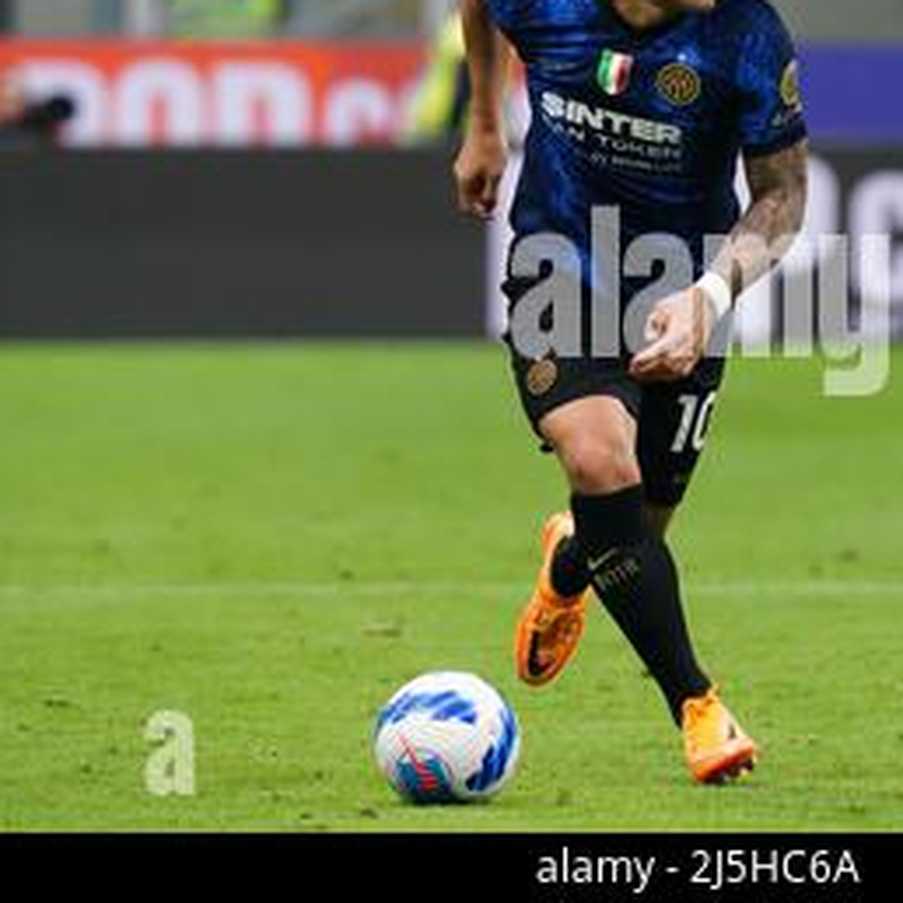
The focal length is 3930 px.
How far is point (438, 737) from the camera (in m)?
8.633
